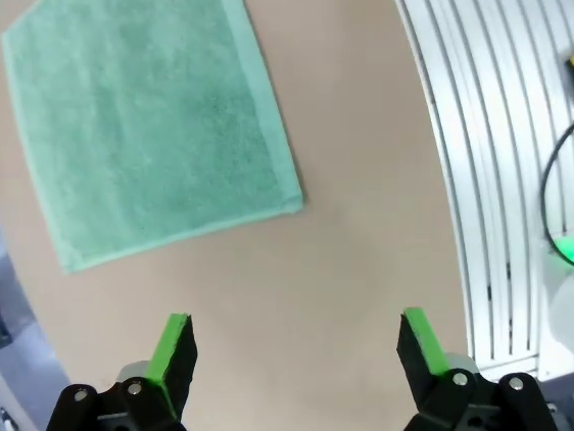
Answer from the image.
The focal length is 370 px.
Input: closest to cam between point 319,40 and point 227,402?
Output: point 319,40
